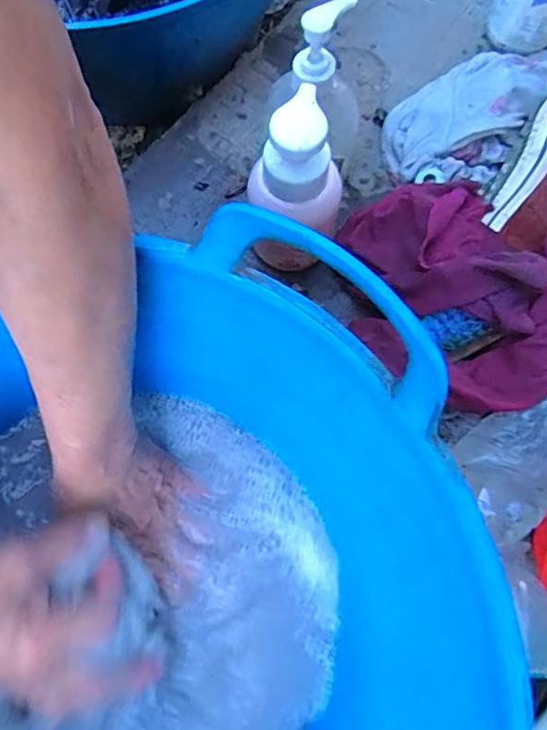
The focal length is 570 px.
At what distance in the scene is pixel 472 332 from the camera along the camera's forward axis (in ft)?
1.34

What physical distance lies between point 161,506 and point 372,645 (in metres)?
0.15

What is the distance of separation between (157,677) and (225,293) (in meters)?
0.25

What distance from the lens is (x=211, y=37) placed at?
18.48 inches

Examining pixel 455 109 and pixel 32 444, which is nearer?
pixel 32 444

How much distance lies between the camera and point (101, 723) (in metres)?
0.35

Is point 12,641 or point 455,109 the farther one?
point 455,109

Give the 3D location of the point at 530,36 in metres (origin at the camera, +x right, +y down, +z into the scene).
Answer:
(0.231, -0.298, 0.505)

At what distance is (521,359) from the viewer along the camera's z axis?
39.7cm

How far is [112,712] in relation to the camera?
13.82 inches

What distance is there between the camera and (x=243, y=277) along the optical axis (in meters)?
0.28

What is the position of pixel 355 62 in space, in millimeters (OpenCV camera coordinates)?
(79, -296, 536)

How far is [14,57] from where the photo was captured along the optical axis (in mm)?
158

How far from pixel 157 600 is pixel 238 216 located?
0.26 meters

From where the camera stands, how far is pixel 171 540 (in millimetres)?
387

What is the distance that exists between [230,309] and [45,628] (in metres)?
0.19

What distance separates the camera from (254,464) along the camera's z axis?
0.39 metres

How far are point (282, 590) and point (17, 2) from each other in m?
0.36

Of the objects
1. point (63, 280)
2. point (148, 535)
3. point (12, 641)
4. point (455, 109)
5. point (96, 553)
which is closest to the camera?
point (63, 280)

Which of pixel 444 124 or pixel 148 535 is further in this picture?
pixel 444 124

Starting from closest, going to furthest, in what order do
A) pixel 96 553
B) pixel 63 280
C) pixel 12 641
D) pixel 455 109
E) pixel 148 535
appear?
pixel 63 280
pixel 12 641
pixel 96 553
pixel 148 535
pixel 455 109

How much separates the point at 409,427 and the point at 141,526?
20.0 centimetres

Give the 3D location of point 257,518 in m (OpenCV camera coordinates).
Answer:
(-0.012, 0.101, 0.387)
